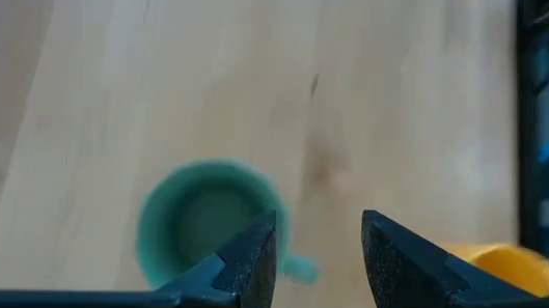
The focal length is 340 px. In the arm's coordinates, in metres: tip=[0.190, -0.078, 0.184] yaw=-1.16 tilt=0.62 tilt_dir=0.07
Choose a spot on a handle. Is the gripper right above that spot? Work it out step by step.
Handle: pixel (300, 271)
Spot straight below the gripper: (247, 235)
Offset right in the image ≈ 0.048 m
Offset up in the image ≈ -0.031 m
Image right, in the arm's axes = (cos(yaw), sin(yaw)) = (cos(-1.16), sin(-1.16)) = (0.399, -0.917)
Image up, in the arm's axes = (-sin(yaw), cos(yaw)) = (0.917, 0.399)
Move = offset right × image right + offset up × image up = 0.048 × (0.399, -0.917) + (-0.031) × (0.917, 0.399) = (-0.009, -0.056) m
New position = tip + move = (0.190, -0.078) + (-0.009, -0.056) = (0.181, -0.134) m
Distance to move = √((-0.009)² + (-0.056)²) = 0.057 m
Lined up (within 0.02 m)? 0.057 ≥ 0.02, so no
